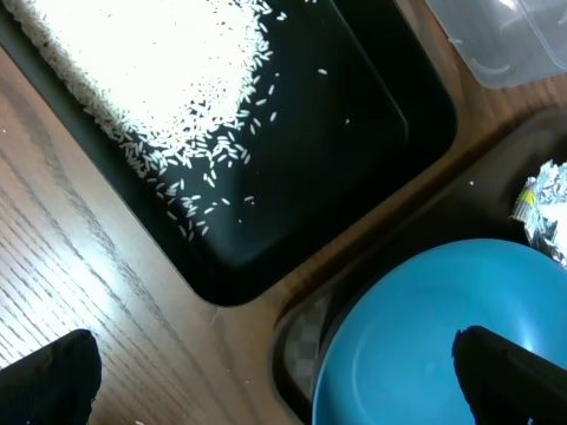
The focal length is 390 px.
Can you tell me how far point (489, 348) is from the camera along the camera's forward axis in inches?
3.22

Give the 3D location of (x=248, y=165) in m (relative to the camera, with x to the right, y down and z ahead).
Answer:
(-0.022, -0.030, 0.245)

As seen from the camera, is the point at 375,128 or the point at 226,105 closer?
the point at 226,105

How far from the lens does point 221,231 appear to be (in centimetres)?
24.5

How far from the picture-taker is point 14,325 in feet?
0.74

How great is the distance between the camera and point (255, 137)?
0.24 metres

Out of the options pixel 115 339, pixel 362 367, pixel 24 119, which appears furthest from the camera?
pixel 362 367

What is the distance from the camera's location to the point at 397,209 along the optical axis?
0.27 meters

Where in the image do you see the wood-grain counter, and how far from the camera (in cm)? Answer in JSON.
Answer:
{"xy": [0, 213], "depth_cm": 22.0}

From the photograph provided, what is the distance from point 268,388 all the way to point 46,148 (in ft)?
0.69

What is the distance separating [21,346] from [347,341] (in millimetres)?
207

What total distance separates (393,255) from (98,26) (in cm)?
23.7

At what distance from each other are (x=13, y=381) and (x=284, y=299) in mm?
198

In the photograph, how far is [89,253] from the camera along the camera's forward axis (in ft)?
0.76

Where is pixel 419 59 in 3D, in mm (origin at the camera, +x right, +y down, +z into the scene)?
(80, -90, 227)

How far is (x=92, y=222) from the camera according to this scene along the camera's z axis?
0.23m

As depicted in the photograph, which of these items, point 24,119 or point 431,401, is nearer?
point 24,119

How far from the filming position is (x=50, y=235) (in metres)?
0.23
